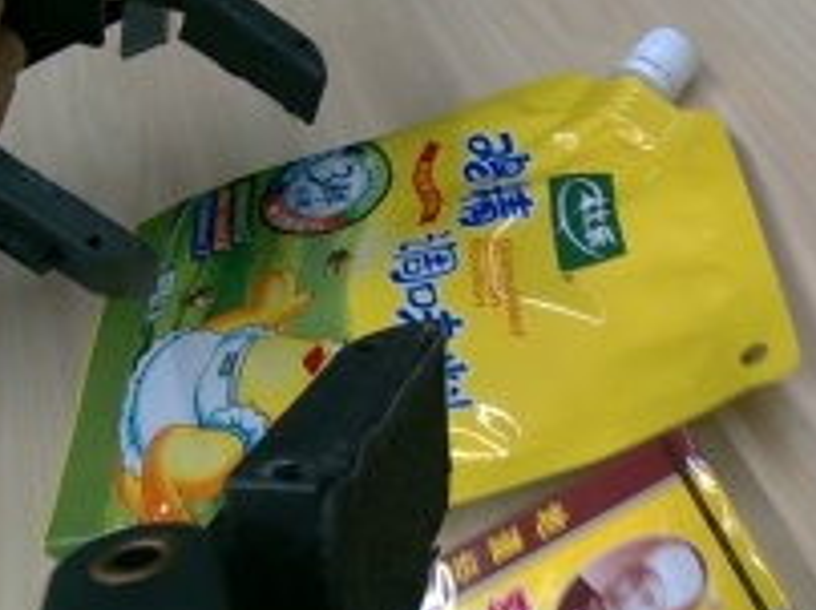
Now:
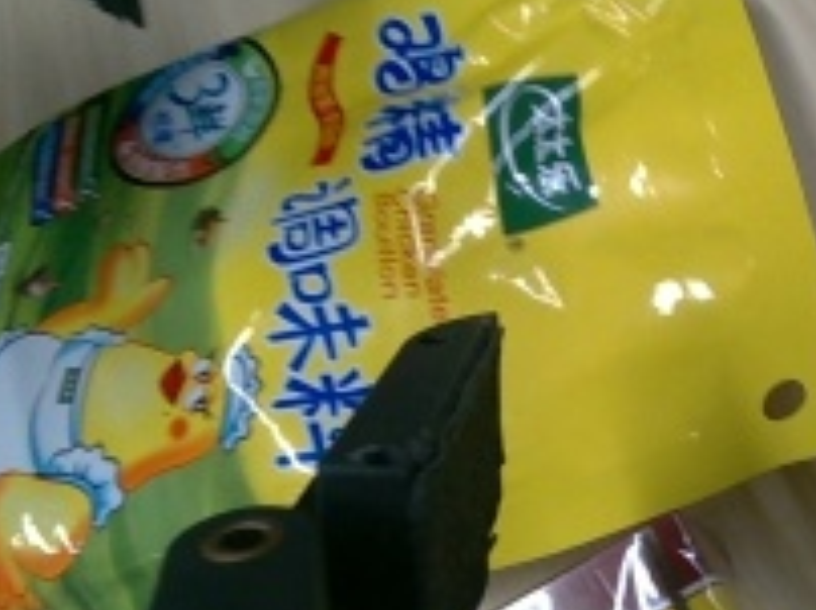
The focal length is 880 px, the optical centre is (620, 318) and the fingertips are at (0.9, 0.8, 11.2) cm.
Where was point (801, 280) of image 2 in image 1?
[765, 295]
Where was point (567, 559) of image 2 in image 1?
[609, 457]
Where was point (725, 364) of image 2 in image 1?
[713, 343]
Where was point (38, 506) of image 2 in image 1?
[198, 448]
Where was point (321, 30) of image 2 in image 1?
[424, 139]
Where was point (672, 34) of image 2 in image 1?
[678, 151]
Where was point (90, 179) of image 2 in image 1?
[244, 230]
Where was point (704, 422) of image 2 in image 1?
[700, 373]
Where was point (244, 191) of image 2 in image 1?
[367, 239]
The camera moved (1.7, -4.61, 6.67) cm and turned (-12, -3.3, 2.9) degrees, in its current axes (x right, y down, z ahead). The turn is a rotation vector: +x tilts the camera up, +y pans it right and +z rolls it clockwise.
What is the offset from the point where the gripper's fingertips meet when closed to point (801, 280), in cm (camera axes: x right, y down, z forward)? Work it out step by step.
In image 1: (765, 295)
Lens distortion: small
Without the rotation = (765, 295) rotated by (12, 3.3, -2.9) degrees = (817, 96)
Disparity in y = 96 - 280 = -184 px
Pixels from centre = 96 - 318 = -222 px
Depth = (focal length · move down - pixels from centre · move ahead) / disparity = (880 · (-4.61) - (-222) · 6.67) / (-184) = (-4056.8 - (-1480.74)) / (-184) = -2576.06 / (-184) = 14.0 cm
Right of the camera = (x - centre x) · depth / focal length = (801 - 620) · 14.0 / 880 = 2.9 cm
Down from the camera = (y - centre y) · depth / focal length = (280 - 318) · 14.0 / 880 = -0.6 cm
Offset = (right, down, depth) - fingertips = (2.9, -0.6, 14.0) - (0.9, 0.8, 11.2) = (2.0, -1.4, 2.8) cm
Between the fingers? no
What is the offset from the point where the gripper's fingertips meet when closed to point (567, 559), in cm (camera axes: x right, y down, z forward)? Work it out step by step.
In image 1: (609, 457)
Lens distortion: small
Without the rotation = (609, 457) rotated by (12, 3.3, -2.9) degrees = (662, 271)
Disparity in y = 271 - 559 = -288 px
Pixels from centre = 271 - 318 = -47 px
Depth = (focal length · move down - pixels from centre · move ahead) / disparity = (880 · (-4.61) - (-47) · 6.67) / (-288) = (-4056.8 - (-313.49)) / (-288) = -3743.31 / (-288) = 13.0 cm
Right of the camera = (x - centre x) · depth / focal length = (567 - 620) · 13.0 / 880 = -0.8 cm
Down from the camera = (y - centre y) · depth / focal length = (559 - 318) · 13.0 / 880 = 3.6 cm
Offset = (right, down, depth) - fingertips = (-0.8, 3.6, 13.0) - (0.9, 0.8, 11.2) = (-1.7, 2.8, 1.8) cm
Between the fingers? no
